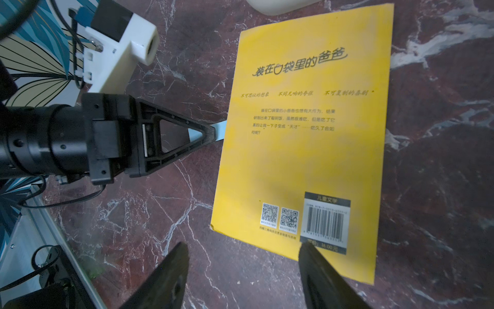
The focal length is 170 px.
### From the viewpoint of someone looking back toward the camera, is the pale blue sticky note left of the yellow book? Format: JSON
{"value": "no"}

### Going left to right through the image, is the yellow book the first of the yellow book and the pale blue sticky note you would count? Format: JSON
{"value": "no"}

